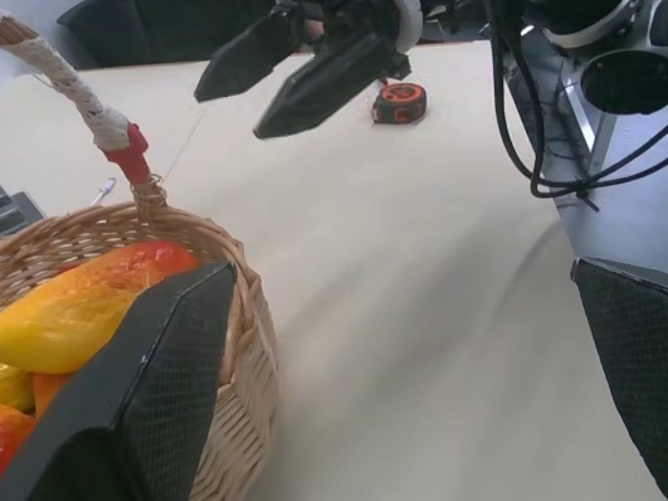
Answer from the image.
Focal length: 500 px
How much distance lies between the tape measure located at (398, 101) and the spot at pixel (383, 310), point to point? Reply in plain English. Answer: Around 27.8 cm, point to point.
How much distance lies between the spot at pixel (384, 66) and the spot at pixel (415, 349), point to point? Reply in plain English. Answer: Around 18.3 cm, point to point.
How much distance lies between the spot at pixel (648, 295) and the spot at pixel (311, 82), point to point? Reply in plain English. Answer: Around 17.3 cm, point to point.
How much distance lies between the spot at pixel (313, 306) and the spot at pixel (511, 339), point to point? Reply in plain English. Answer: Around 13.8 cm, point to point.
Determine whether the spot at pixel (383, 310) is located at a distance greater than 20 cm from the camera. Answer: Yes
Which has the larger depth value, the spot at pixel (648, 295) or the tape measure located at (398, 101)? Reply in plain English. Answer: The tape measure located at (398, 101) sits farther back.
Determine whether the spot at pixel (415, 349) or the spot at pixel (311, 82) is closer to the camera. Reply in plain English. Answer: Should be the spot at pixel (311, 82).
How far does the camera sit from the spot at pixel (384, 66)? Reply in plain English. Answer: 22.9 cm, roughly.
